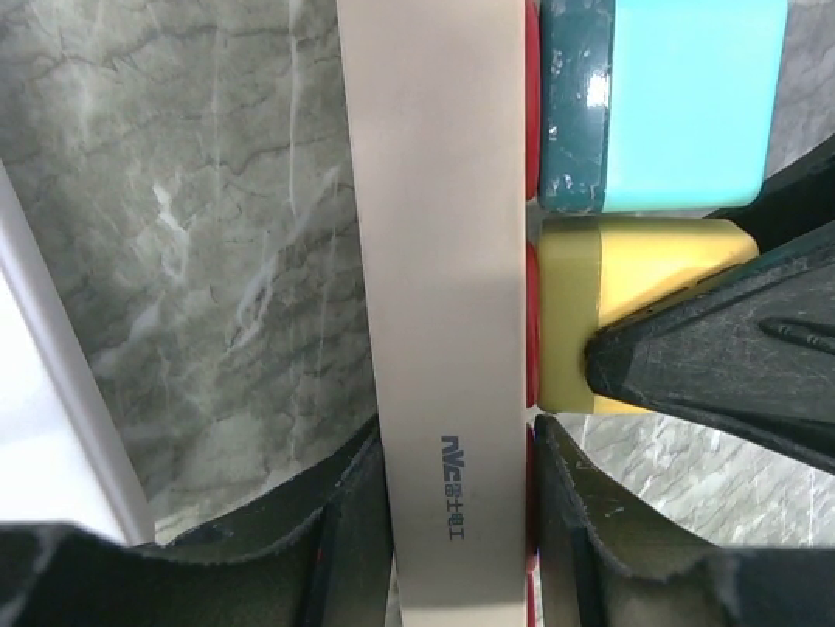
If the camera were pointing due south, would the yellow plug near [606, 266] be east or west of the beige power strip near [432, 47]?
west
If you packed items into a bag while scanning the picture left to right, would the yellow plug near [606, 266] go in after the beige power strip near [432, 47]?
yes
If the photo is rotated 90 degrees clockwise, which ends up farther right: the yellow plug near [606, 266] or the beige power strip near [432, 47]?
the beige power strip
